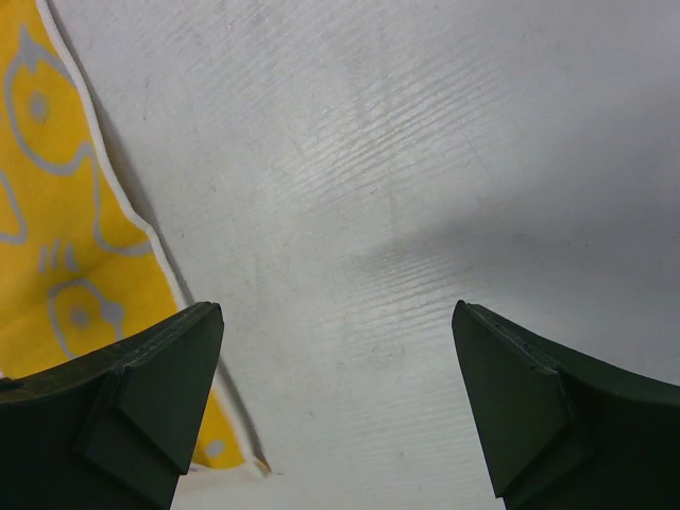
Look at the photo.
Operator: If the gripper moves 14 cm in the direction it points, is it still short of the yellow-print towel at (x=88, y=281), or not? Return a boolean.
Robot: False
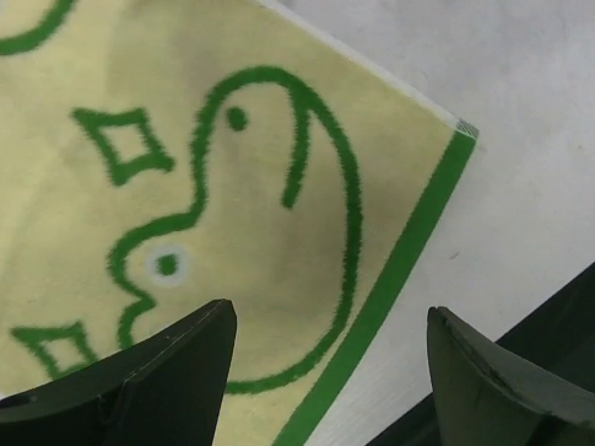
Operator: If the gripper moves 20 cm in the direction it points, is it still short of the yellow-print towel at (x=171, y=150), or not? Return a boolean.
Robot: False
